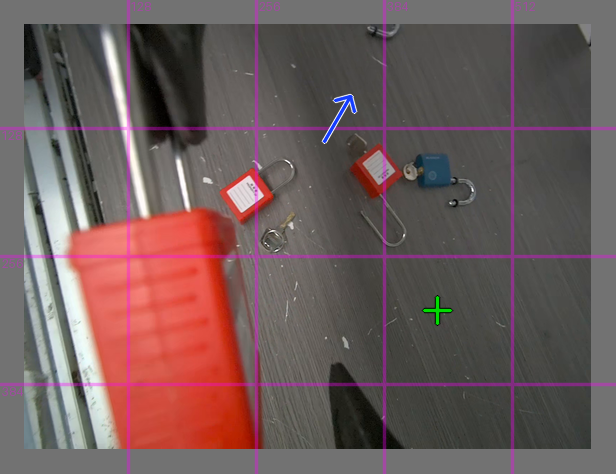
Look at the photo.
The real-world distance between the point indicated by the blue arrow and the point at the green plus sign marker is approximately twenty-seven centimetres.
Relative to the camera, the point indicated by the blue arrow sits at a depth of thirty-two centimetres.
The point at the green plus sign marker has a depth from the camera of thirty centimetres.
